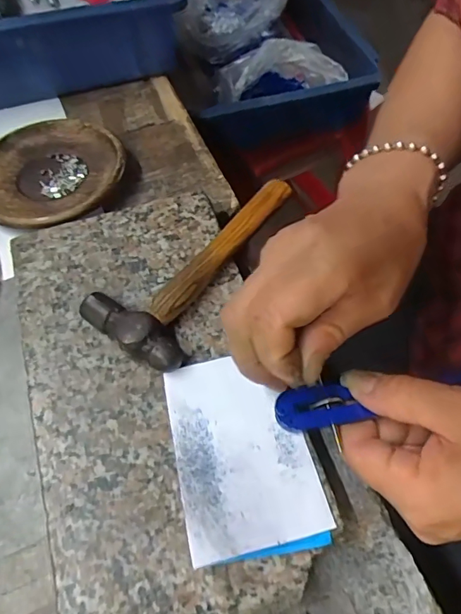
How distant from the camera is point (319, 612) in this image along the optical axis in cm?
21.6

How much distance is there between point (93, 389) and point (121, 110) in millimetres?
284

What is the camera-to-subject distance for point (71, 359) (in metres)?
0.259

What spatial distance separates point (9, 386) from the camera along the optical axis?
27.6 cm

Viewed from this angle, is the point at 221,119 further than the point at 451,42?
Yes

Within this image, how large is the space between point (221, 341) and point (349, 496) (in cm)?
10.5

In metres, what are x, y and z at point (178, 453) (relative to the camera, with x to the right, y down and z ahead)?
(-0.026, 0.072, 0.230)

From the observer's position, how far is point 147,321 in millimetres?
247

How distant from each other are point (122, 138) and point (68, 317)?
197 millimetres

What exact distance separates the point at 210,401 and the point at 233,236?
0.104 m

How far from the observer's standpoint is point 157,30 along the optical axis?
1.346ft

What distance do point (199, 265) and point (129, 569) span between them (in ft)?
0.515

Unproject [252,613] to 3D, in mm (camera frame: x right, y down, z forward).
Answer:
(9, 129, 196)

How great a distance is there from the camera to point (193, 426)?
23.6cm

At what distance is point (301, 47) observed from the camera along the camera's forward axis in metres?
0.537

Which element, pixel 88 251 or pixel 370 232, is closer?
pixel 370 232

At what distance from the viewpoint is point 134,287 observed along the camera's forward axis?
0.928 ft

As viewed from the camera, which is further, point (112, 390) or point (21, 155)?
point (21, 155)

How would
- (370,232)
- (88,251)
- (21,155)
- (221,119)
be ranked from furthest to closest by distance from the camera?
1. (221,119)
2. (21,155)
3. (88,251)
4. (370,232)

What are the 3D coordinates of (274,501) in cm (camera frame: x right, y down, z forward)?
(2.0, 9.0, 21.3)

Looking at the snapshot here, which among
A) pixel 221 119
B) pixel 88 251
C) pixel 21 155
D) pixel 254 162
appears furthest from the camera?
pixel 254 162

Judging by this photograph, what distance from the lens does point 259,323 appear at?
0.194 metres

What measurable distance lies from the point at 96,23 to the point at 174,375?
312 millimetres
